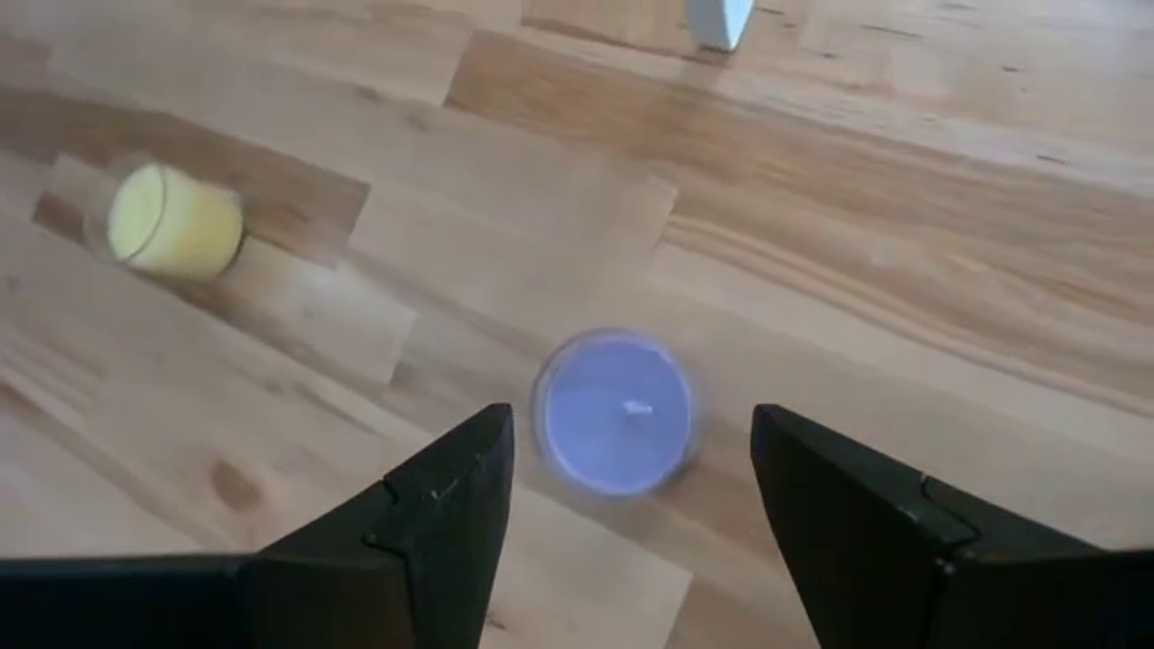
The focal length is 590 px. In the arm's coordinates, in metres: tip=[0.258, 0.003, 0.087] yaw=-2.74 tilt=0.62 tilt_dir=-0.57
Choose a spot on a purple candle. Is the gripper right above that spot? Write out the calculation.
Purple candle: pixel (615, 413)
Going straight down, the gripper lands at: (726, 420)
Offset right in the image ≈ -0.028 m
Offset up in the image ≈ 0.002 m
Image right, in the arm's axes = (cos(yaw), sin(yaw)) = (cos(-2.74), sin(-2.74)) = (-0.920, -0.391)
Image up, in the arm's axes = (-sin(yaw), cos(yaw)) = (0.391, -0.920)
Move = offset right × image right + offset up × image up = -0.028 × (-0.920, -0.391) + 0.002 × (0.391, -0.920) = (0.027, 0.009) m
Target = tip + move = (0.258, 0.003) + (0.027, 0.009) = (0.285, 0.012) m
Length of the move = √(0.027² + 0.009²) = 0.028 m
Lined up (within 0.02 m)? 0.028 ≥ 0.02, so no
